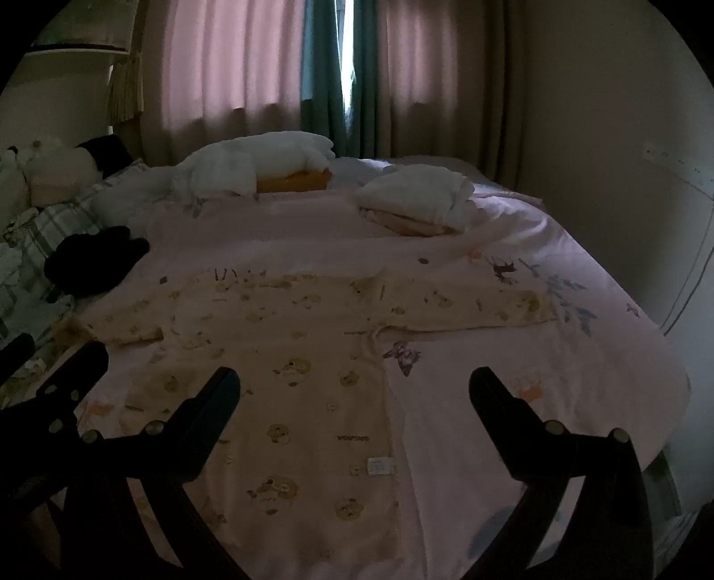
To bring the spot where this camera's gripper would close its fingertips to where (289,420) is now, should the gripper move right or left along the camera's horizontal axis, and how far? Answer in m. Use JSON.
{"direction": "left", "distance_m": 0.078}

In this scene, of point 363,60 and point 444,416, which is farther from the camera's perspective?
point 363,60

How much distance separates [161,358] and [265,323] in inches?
7.35

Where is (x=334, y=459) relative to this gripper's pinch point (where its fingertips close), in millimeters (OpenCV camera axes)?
(-25, 139, 114)

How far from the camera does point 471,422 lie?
0.276 metres

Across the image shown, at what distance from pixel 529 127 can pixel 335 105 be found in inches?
55.15

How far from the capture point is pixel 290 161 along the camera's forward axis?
2.822ft

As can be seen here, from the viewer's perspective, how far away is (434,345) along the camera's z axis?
14.97 inches

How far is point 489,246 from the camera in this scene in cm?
64.6

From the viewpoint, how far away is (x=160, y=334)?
382 millimetres

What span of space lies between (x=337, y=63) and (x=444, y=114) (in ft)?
2.607

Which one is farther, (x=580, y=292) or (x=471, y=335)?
(x=580, y=292)

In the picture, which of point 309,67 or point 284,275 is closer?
point 284,275

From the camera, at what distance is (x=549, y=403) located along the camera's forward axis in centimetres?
28.0

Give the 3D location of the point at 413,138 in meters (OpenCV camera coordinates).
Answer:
(0.341, -0.917, 1.445)

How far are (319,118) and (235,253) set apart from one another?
121.6 cm

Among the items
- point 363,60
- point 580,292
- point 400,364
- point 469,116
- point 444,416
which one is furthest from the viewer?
point 469,116

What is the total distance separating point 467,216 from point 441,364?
52.6 cm

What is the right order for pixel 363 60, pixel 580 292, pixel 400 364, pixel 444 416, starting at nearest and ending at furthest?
1. pixel 444 416
2. pixel 400 364
3. pixel 580 292
4. pixel 363 60

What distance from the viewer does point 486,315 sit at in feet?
1.415

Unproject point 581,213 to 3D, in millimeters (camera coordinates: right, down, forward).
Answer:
(1261, -432, 1106)

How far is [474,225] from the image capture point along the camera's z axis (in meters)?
0.715

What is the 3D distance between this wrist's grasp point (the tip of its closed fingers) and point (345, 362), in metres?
0.235

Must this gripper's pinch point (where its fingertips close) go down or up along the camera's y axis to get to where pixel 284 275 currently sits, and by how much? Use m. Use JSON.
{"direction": "up", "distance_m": 0.065}

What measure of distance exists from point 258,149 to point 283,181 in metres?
0.152

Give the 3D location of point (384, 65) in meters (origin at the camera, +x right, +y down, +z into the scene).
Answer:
(0.172, -1.404, 1.276)

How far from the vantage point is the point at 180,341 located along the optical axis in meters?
0.372
